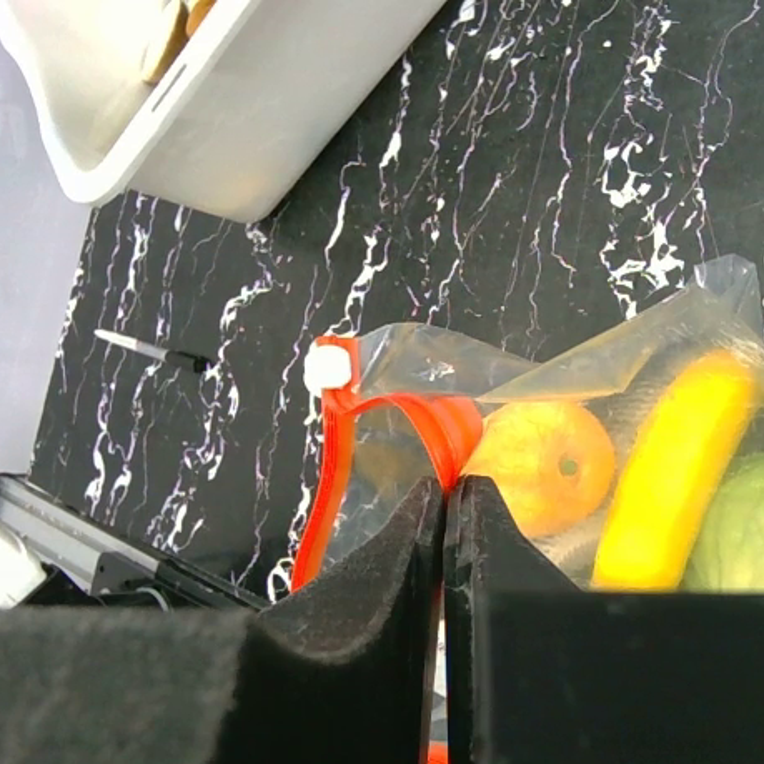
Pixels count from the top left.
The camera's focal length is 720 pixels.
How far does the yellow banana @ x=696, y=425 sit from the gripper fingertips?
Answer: 15.3 centimeters
